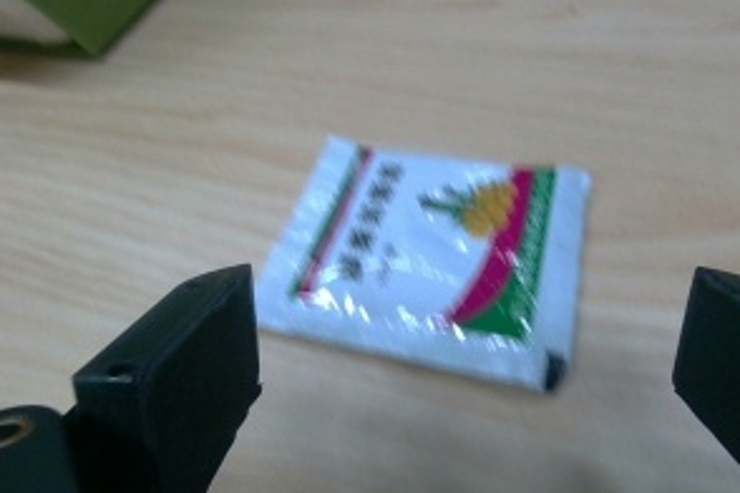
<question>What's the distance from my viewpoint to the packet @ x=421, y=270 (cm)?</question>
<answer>Roughly 14.5 cm.</answer>
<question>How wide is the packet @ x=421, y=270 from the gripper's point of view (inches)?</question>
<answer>Roughly 3.3 in.</answer>
